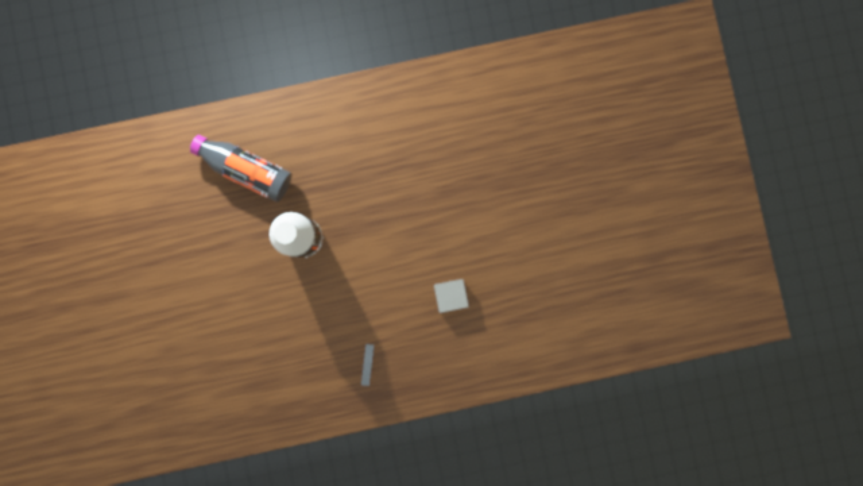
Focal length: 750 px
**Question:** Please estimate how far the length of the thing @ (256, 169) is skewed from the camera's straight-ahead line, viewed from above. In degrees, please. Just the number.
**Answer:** 64

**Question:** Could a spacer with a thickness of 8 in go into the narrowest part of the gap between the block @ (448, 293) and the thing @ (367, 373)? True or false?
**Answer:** False.

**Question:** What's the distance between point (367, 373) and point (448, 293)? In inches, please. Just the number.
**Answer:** 7

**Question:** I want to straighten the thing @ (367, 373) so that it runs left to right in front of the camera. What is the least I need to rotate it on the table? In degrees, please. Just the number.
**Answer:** 83

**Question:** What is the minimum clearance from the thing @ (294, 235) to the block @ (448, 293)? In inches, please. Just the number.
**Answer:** 7

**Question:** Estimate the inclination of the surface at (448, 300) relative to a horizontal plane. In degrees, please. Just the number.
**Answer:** 0

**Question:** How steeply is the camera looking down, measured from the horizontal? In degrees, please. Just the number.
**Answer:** 87

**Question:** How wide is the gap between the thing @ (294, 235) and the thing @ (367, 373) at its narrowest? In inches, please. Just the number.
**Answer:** 6

